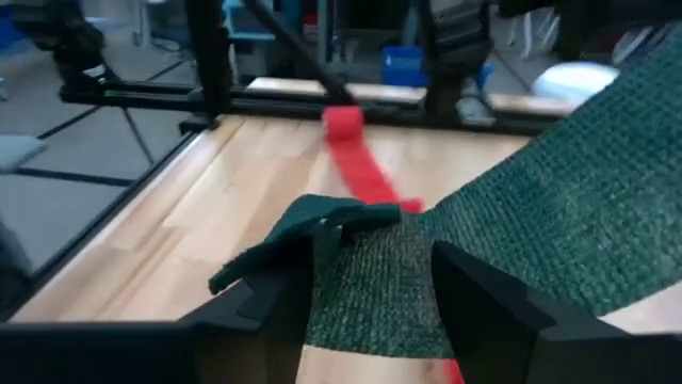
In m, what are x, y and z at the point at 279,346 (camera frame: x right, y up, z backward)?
(-0.013, -0.030, -0.068)

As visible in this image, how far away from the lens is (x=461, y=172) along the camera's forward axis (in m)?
0.436

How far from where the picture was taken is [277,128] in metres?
0.518

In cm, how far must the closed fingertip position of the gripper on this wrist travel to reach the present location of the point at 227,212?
28.1

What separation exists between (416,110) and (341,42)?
2.419 m

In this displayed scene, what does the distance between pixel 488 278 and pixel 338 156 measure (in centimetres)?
38.1

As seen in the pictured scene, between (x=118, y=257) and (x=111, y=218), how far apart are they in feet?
0.200

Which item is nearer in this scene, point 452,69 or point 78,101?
point 452,69

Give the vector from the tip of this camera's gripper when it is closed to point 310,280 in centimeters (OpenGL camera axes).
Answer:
(-2.0, -0.5, 1.4)

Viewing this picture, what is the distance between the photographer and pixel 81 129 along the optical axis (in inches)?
80.01

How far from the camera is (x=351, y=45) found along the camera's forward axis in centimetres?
281.8

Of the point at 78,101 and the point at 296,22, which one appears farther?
the point at 296,22

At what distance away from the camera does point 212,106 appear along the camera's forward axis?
1.779 feet

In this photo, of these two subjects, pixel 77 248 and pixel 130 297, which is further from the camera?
pixel 77 248

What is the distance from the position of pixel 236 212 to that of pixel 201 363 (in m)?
0.336

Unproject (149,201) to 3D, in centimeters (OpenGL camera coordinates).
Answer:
(-20.8, -0.8, -36.9)

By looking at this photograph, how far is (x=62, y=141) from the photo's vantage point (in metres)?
1.917

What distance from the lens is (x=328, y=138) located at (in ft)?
1.565

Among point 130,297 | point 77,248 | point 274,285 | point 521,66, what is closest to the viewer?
point 274,285

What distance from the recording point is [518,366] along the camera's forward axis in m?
0.063

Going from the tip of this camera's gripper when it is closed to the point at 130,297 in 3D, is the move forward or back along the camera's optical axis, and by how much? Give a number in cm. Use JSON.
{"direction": "forward", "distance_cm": 16.2}

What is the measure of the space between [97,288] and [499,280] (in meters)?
0.312

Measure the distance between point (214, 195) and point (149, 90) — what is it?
1.075ft

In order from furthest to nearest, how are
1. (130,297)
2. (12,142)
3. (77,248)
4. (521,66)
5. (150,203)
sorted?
1. (521,66)
2. (12,142)
3. (150,203)
4. (77,248)
5. (130,297)

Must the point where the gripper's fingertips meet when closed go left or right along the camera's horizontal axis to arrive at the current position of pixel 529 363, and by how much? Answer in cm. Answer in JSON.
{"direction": "right", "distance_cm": 2.2}

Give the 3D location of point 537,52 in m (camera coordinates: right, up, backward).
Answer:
(2.140, 1.549, -3.752)

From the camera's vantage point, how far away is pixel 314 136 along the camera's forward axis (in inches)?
19.76
